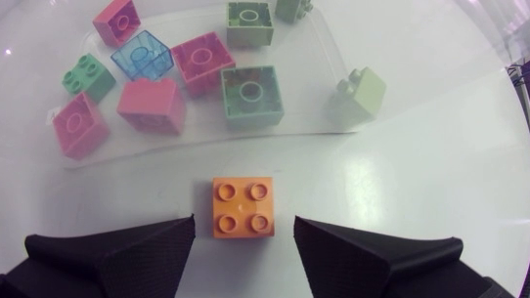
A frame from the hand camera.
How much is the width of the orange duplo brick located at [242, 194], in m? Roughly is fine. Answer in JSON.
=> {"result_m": 0.03}
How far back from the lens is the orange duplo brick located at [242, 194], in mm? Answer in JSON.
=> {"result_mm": 113}
